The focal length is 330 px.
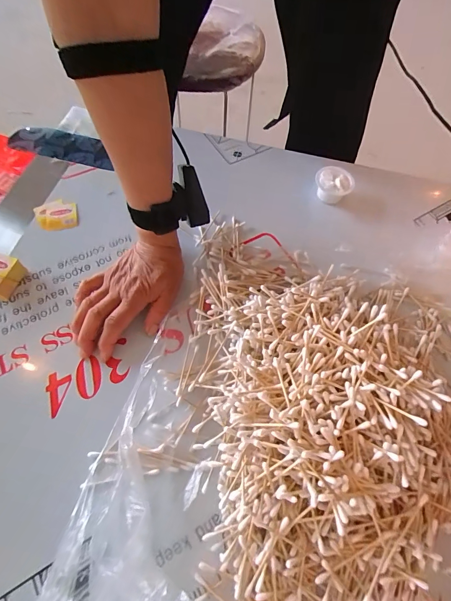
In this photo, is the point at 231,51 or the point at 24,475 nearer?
the point at 24,475

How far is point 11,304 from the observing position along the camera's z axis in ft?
1.283

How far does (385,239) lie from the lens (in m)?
0.478

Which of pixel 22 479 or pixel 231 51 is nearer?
pixel 22 479

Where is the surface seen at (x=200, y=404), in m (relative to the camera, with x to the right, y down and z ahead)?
(-0.025, 0.108, 0.346)

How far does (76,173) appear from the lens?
0.492m

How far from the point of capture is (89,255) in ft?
1.407

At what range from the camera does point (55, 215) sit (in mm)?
453

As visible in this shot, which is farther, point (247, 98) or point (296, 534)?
point (247, 98)

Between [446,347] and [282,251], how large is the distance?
0.225 m

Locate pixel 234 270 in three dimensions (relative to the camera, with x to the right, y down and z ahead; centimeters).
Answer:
(1.1, -3.8, 42.0)

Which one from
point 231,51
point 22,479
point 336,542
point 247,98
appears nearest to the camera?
point 336,542

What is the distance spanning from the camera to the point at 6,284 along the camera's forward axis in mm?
388

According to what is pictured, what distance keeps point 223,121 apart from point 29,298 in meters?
0.569

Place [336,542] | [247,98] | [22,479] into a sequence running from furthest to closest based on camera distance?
[247,98] → [22,479] → [336,542]

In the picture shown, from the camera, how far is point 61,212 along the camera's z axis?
1.496 ft

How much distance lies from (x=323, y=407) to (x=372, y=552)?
0.406 ft

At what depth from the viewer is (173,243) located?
39.1 centimetres

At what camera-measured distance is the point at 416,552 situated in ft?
0.857

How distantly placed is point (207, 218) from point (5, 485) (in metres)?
0.429

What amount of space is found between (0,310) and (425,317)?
19.78 inches

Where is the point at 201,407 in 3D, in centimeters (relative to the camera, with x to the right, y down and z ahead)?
(-2.5, 11.1, 34.5)

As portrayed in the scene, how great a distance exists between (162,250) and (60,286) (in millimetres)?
137
